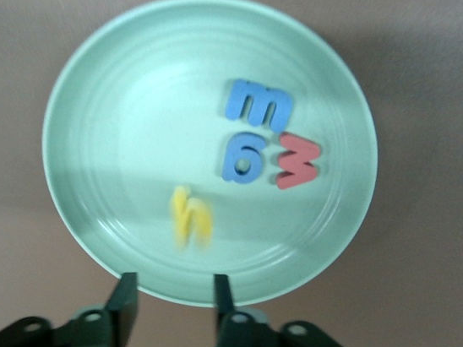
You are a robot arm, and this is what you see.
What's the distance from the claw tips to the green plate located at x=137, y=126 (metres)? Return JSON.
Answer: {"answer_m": 0.111}
